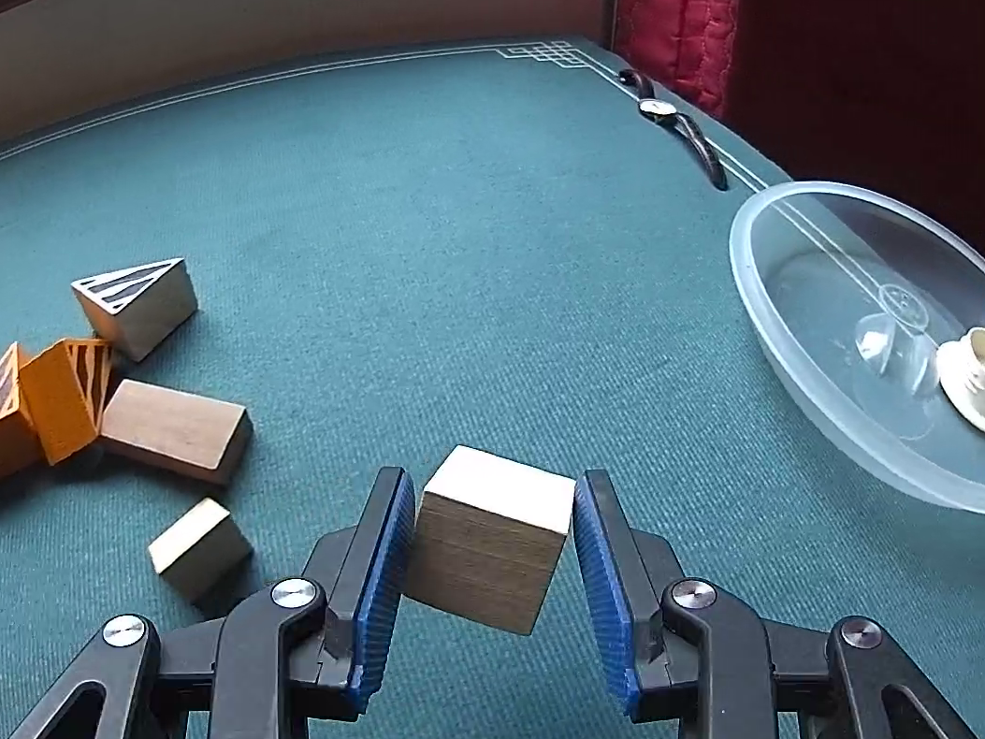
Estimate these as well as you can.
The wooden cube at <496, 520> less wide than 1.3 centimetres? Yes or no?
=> no
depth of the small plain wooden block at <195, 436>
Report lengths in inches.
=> around 7.2 inches
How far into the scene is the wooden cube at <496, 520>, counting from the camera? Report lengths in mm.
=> around 106 millimetres
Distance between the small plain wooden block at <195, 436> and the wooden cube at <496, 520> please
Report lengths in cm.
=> around 13.0 centimetres
